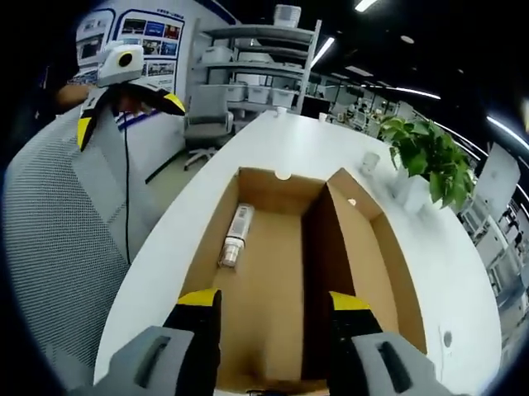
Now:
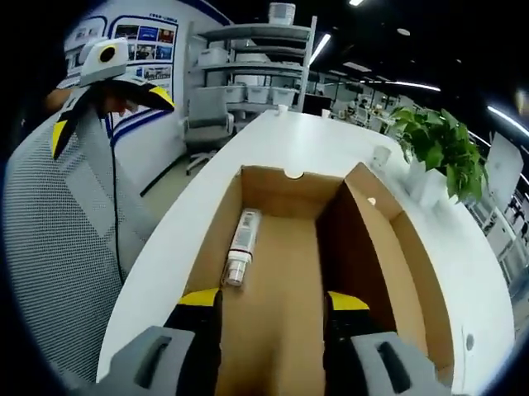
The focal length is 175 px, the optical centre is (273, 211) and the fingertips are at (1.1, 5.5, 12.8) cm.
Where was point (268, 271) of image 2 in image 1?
[258, 257]
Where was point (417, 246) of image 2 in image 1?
[393, 245]
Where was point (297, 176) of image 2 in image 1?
[286, 178]
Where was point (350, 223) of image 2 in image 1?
[328, 222]
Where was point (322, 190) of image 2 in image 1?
[307, 191]
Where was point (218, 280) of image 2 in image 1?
[215, 261]
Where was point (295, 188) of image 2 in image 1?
[284, 188]
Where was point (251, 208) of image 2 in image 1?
[246, 203]
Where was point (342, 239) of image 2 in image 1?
[321, 233]
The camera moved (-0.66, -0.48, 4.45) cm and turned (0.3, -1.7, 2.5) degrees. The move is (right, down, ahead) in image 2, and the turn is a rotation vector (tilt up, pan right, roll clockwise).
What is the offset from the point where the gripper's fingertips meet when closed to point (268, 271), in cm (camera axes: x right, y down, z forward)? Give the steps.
Same point in image 1: (258, 257)
Lens distortion: small
Corrected for the turn = (258, 257) rotated by (-0.3, 1.7, -2.5) degrees = (265, 258)
Disparity in y = 258 − 271 = -13 px
Pixels from centre = 258 − 211 = 47 px
Depth = (focal length × move down − pixels from centre × move ahead) / disparity = (175 × (-0.48) − 47 × 4.45) / (-13) = (-84 − 209.15) / (-13) = -293.15 / (-13) = 22.5 cm
Right of the camera ≈ -0.7 cm
Down from the camera ≈ 8.0 cm
From the fingertips = (right, down, depth) − fingertips = (-0.7, 8.0, 22.5) − (1.1, 5.5, 12.8) = (-1.8, 2.5, 9.7) cm
Between the fingers? no
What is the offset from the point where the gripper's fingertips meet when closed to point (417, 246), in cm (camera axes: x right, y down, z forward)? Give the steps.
Same point in image 1: (393, 245)
Lens distortion: too large to triangulate
Depth ≈ 21.6 cm
Right of the camera ≈ 23.9 cm
Down from the camera ≈ 5.8 cm
From the fingertips = (right, down, depth) − fingertips = (23.9, 5.8, 21.6) − (1.1, 5.5, 12.8) = (22.8, 0.3, 8.8) cm
Between the fingers? no
